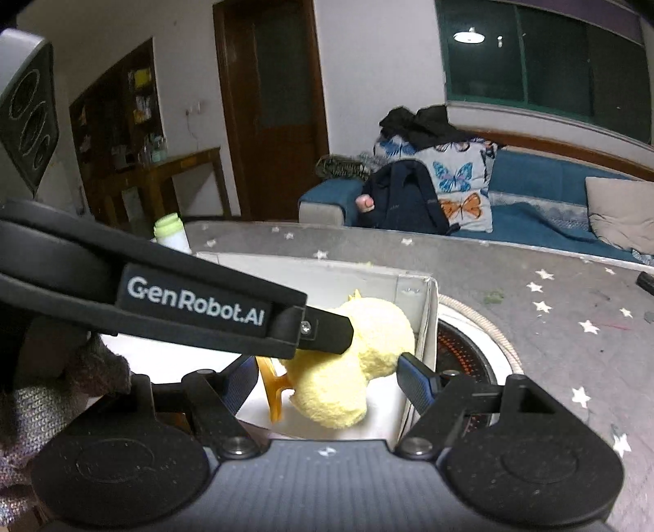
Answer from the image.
> Estimate how far from the lens the spot at (285, 241) is.
53 centimeters.
> Depth estimate for the spot at (104, 183), please.
199 centimeters.
> quick check: the spot at (436, 217) or the spot at (563, 368) closer to cam?
The spot at (563, 368).
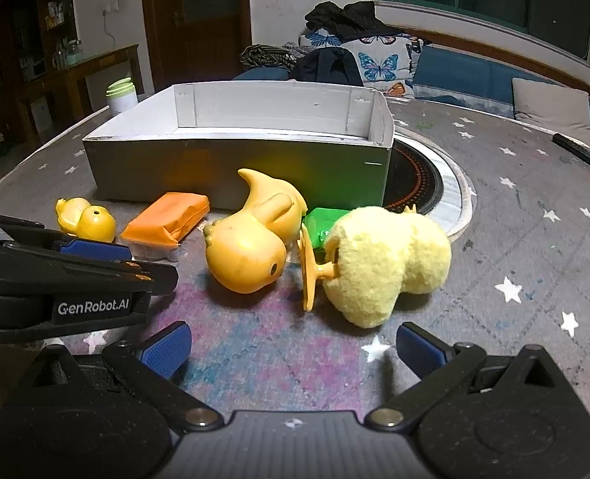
> Estimate how far from the lens the spot at (339, 182) is.
23 centimeters.
> Depth estimate for the spot at (383, 362), please.
15 centimeters.
> quick check: the spot at (195, 336) or the spot at (271, 405) closer to cam?
The spot at (271, 405).
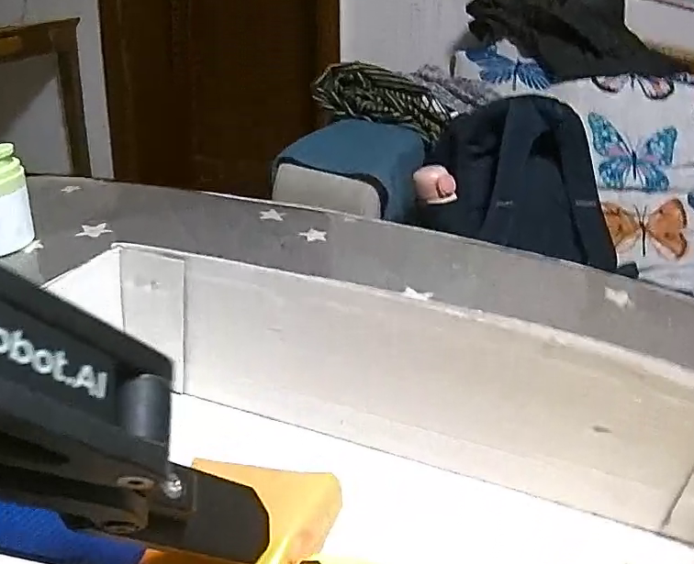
> Estimate how far from the lens the spot at (46, 321) is.
8 centimeters.
> Depth estimate for the spot at (62, 106), please.
227 centimeters.
> quick check: the spot at (69, 151) or the spot at (408, 311) closer to cam?
The spot at (408, 311).
